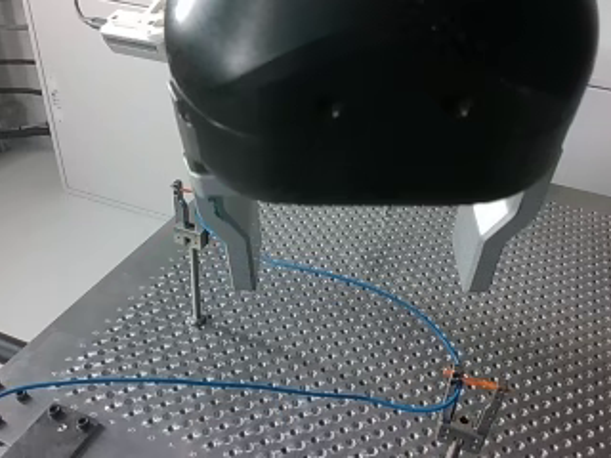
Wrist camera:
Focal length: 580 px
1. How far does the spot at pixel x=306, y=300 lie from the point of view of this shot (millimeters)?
665mm, roughly.
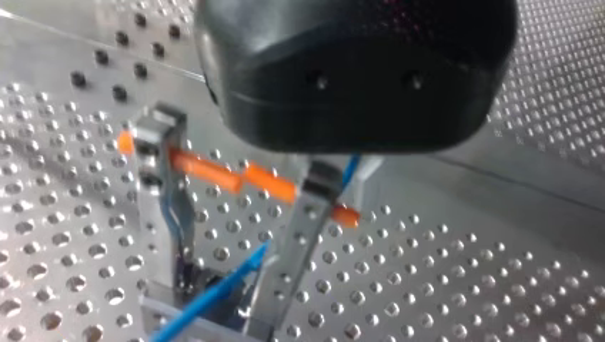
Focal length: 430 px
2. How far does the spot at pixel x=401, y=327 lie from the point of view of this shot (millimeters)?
238mm, roughly.
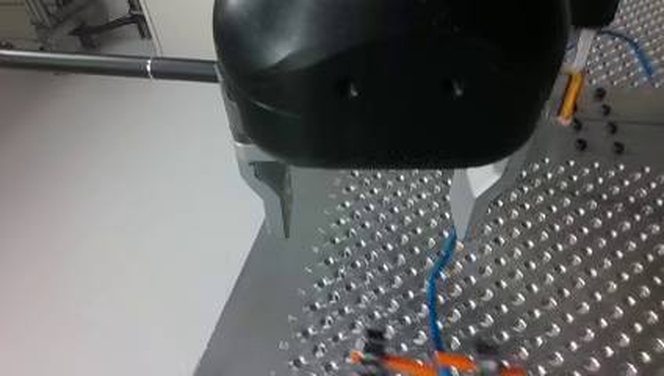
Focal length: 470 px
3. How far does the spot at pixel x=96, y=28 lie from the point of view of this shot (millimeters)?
2070mm, roughly.
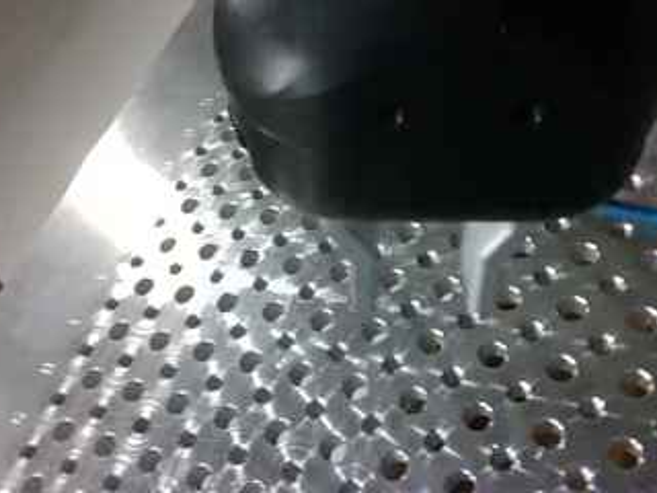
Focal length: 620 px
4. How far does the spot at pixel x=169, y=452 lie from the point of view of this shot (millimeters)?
208mm, roughly.
